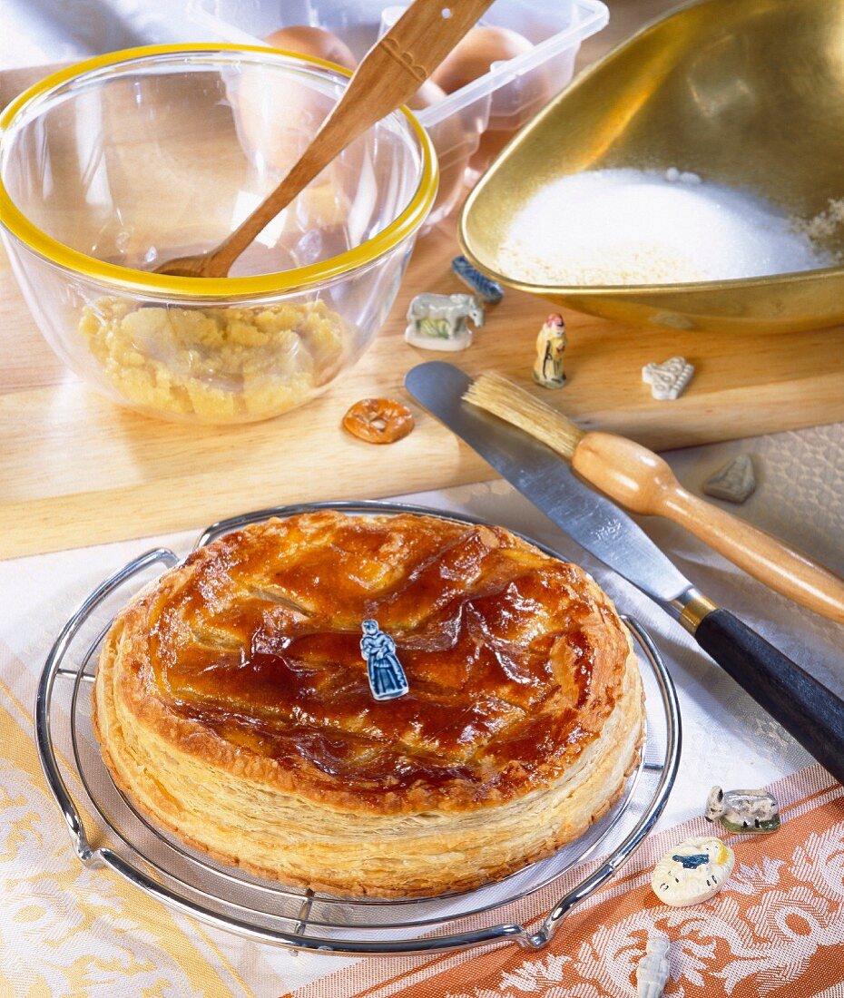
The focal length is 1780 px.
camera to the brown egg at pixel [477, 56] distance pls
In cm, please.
92.7 cm
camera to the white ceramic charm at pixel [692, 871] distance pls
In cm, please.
60.9 cm
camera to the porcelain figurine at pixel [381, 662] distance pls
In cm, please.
60.8 cm
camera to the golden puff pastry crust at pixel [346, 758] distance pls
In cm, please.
58.6 cm
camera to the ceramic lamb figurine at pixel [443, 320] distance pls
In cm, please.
81.7 cm
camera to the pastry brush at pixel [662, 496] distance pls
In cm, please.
73.0 cm
